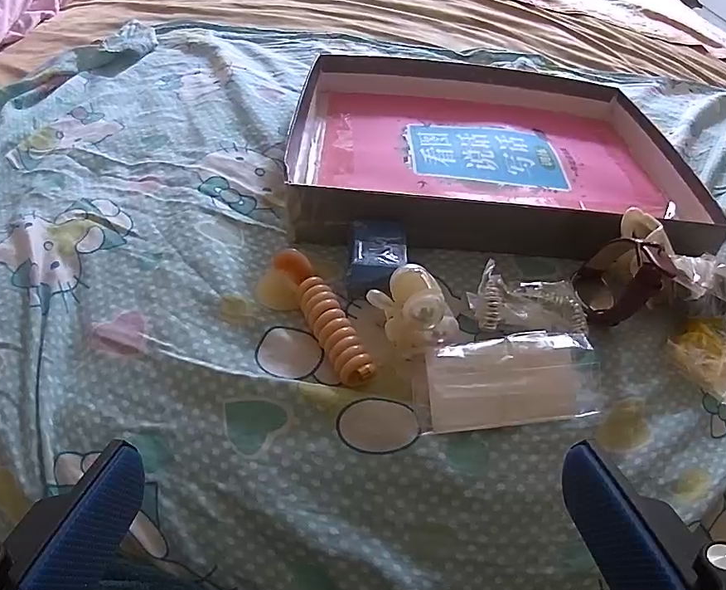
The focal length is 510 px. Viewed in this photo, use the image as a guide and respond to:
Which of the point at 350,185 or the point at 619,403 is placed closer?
the point at 619,403

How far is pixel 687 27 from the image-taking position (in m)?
0.816

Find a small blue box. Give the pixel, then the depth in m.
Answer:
[376, 254], 0.261 m

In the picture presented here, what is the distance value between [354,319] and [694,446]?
192 mm

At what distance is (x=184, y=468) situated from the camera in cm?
20.9

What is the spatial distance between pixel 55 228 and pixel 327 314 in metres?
0.205

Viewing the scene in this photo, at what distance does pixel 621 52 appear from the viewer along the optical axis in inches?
25.45

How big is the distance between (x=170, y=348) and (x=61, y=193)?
18.7 cm

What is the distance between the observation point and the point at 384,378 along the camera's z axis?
0.233 m

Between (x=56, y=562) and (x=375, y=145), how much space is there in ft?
1.171

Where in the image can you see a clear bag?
(505, 385)

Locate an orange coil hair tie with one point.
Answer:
[332, 329]

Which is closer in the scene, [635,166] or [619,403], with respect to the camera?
[619,403]

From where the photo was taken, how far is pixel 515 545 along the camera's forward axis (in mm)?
194

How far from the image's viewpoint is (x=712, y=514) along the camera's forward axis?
7.56 inches

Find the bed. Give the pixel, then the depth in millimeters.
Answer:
(36,244), 285 millimeters

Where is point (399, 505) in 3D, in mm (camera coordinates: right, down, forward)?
(16, 88, 202)

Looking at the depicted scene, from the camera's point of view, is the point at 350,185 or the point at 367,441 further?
the point at 350,185

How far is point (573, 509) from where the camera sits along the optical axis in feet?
0.341

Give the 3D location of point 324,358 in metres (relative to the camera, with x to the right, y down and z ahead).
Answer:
(-0.018, 0.030, 0.243)

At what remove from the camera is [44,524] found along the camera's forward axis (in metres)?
0.073
